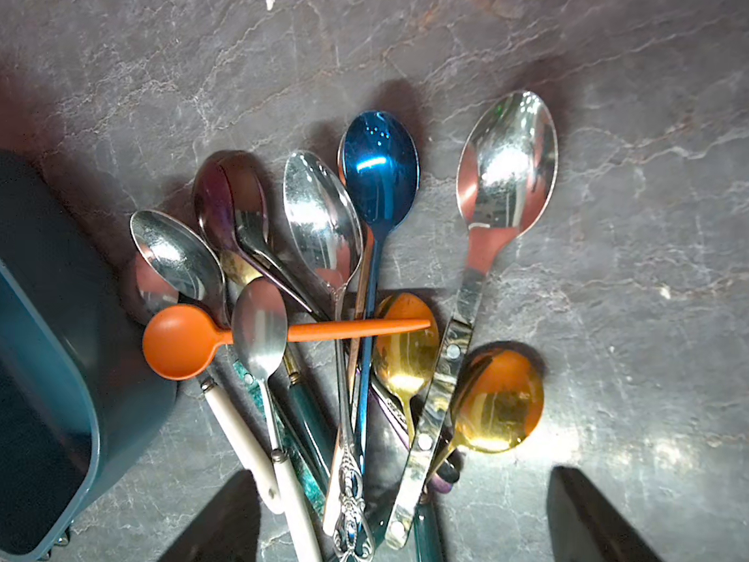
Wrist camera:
Prompt: How far in front of the end effector tip, along its axis, is the orange spoon @ (183, 339)?
Response: approx. 14.4 centimetres

Prompt: What's the remaining forward stroke to the large metal spoon @ (261, 327)?
Response: approx. 13.2 centimetres

Prompt: Is the tool tip left of the orange spoon @ (183, 339)?
Response: no

Prompt: Compute the distance along the gripper's forward axis from the finger tips to the large polished steel spoon @ (505, 181).
Response: approx. 11.5 centimetres

Prompt: The large polished steel spoon @ (505, 181) — left of the gripper or not?
Response: no

Prompt: From the wrist camera, does the large metal spoon @ (261, 327) show up left or right of the gripper?
Response: left

